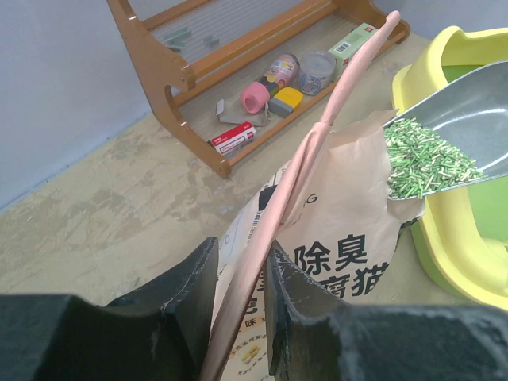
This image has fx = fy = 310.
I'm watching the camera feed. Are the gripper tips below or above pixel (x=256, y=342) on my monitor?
above

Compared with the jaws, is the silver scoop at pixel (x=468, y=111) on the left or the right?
right

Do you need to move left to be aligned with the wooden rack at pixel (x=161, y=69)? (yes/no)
yes

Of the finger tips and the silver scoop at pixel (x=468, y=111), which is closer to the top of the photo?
the silver scoop at pixel (x=468, y=111)

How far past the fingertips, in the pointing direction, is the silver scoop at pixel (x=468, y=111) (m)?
0.121m

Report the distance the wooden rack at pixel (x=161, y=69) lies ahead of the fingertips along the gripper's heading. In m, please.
0.289m

